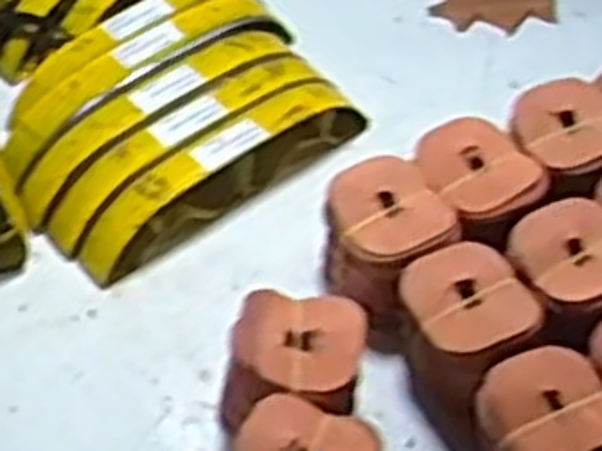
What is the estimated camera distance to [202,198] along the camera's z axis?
2.710 ft

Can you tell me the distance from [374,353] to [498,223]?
116 millimetres

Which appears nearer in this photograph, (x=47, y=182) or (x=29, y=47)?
(x=47, y=182)

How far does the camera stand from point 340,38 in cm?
94.5

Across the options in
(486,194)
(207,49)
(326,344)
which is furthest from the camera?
(207,49)

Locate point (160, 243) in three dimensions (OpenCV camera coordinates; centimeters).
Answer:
(-9.5, 1.2, 81.8)

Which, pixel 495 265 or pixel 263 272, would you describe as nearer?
pixel 495 265

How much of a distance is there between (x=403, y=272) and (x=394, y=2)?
31.3cm

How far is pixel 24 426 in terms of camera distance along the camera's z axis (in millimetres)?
726

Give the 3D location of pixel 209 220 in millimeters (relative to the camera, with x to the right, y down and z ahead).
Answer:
(-63, -4, 829)

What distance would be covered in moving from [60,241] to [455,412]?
0.921 feet

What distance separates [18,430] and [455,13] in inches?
18.94

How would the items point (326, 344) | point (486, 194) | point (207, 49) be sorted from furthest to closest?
point (207, 49), point (486, 194), point (326, 344)

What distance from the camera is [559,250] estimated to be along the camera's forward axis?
74.8 centimetres

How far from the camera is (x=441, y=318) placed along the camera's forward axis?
714mm

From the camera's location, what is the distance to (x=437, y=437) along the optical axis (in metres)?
0.75

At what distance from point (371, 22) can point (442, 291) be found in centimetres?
30.9

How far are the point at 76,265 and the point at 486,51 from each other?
36.3 centimetres

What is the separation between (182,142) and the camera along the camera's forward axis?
0.81 m

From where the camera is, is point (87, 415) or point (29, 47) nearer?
point (87, 415)

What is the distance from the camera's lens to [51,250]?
80.9 centimetres

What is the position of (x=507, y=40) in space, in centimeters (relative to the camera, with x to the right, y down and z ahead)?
(15.3, -14.0, 96.4)

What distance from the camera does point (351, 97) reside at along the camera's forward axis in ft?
3.00
